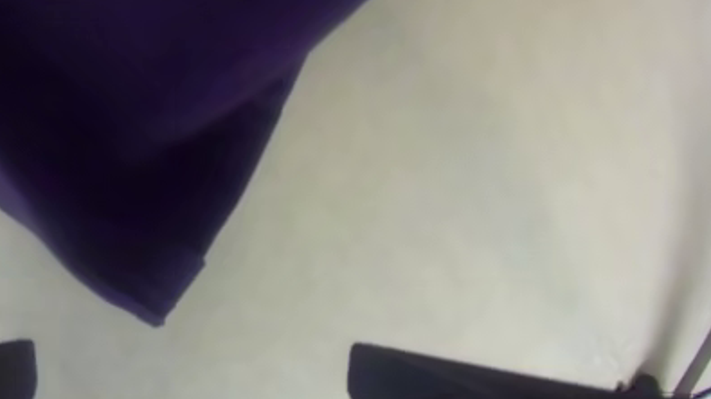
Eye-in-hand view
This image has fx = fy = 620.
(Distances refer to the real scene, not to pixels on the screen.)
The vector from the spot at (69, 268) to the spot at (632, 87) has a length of 11 in.
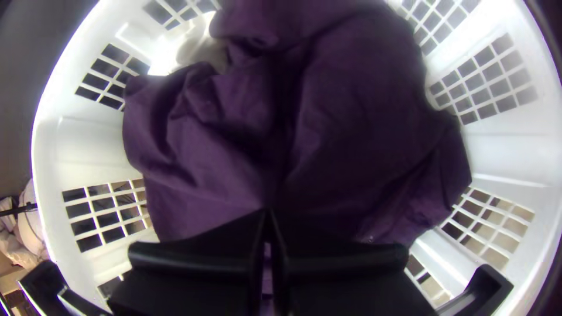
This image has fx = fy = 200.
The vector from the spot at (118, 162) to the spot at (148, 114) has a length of 5 in.
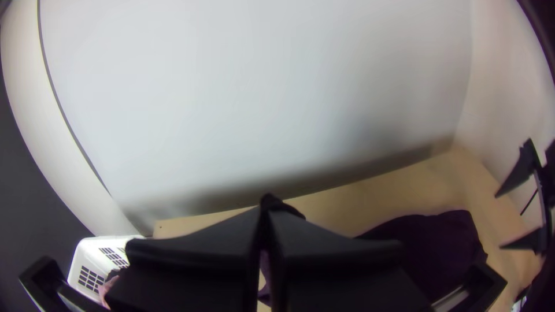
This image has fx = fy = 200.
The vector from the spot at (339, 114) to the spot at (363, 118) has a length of 4 in.
